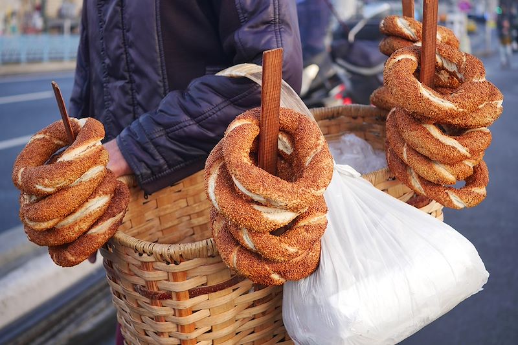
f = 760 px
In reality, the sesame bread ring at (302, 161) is 0.14 metres wide.
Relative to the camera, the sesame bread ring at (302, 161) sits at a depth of 0.98 metres.
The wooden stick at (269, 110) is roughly 0.02 metres across.
